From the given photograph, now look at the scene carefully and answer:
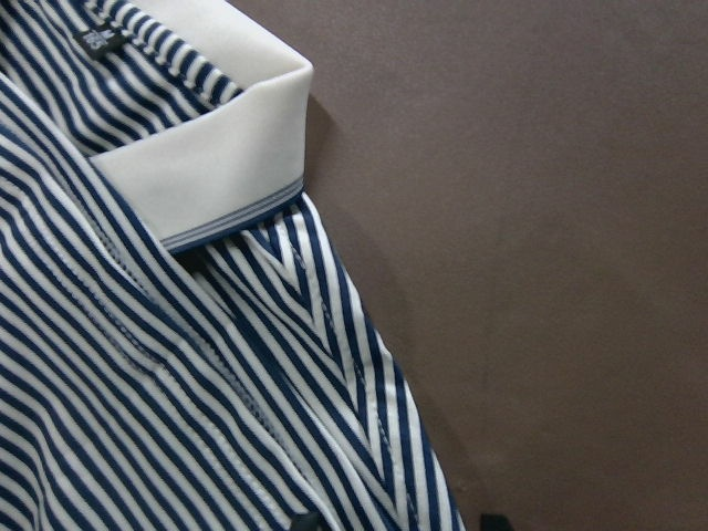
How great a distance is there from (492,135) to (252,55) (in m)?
0.078

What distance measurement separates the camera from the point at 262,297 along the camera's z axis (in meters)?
0.153

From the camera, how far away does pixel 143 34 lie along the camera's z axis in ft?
0.532

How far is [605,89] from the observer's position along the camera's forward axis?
15.7 centimetres

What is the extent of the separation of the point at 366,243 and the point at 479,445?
70mm

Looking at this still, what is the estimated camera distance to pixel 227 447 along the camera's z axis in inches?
5.90

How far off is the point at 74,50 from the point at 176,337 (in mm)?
101

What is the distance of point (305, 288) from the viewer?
15.0 centimetres

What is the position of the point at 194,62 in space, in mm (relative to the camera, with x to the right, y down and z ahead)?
(-50, -62, 158)

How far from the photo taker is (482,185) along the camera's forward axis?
6.30 inches

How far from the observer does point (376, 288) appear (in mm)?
163

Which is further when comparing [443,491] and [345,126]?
[345,126]

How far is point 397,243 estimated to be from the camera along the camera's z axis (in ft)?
0.534

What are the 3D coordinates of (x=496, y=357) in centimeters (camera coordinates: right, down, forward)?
(4.3, 2.8, 15.5)

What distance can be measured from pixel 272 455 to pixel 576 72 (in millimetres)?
148

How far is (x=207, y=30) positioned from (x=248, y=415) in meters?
0.119

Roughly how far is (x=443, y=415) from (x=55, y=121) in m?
0.155

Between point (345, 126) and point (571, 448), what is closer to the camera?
point (571, 448)

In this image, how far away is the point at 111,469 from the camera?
5.98 inches

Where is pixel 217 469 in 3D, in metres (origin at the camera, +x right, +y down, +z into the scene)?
(-0.040, 0.060, 0.149)
